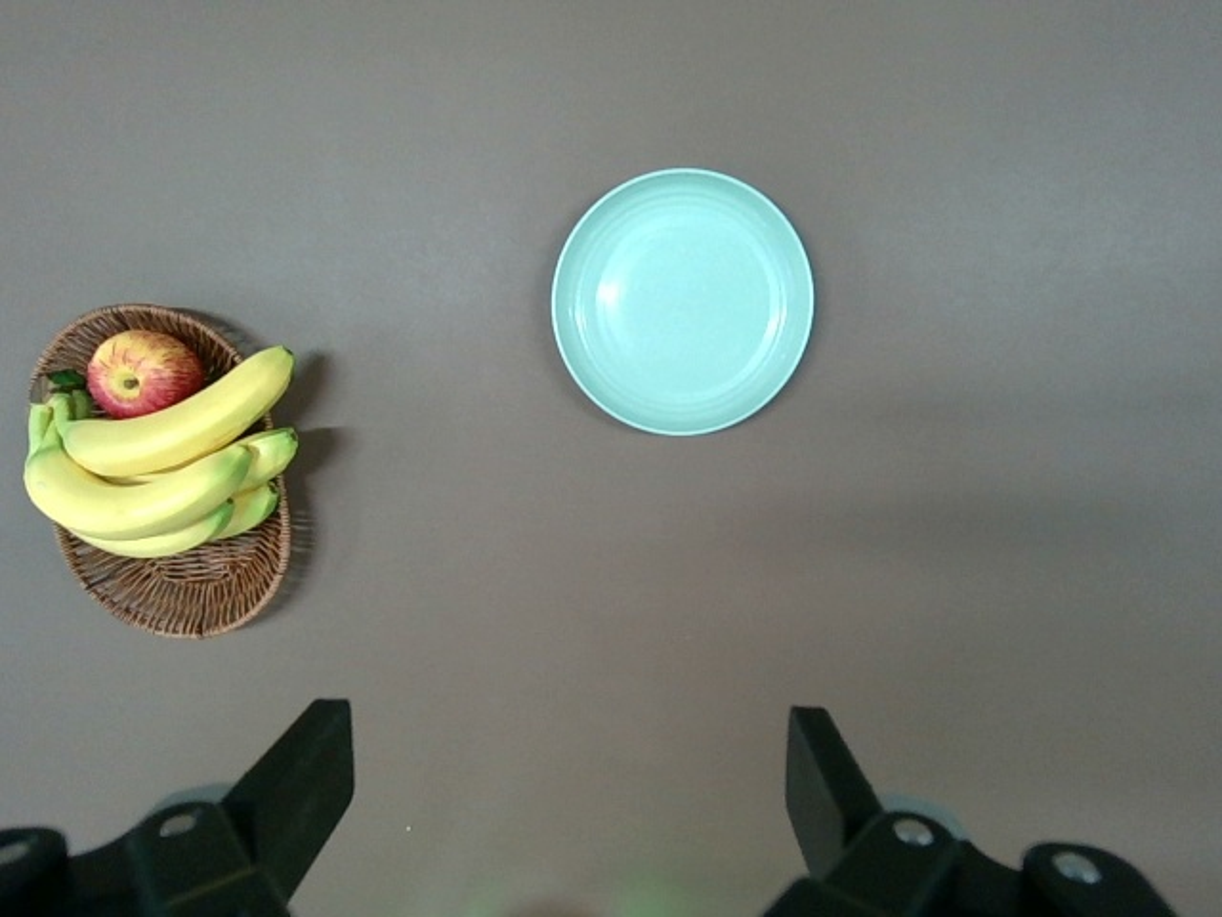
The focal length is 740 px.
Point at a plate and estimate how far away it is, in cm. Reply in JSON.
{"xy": [684, 281], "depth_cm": 57.5}
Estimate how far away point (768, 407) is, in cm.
59.7
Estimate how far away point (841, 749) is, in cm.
13.0
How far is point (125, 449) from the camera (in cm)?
53.2
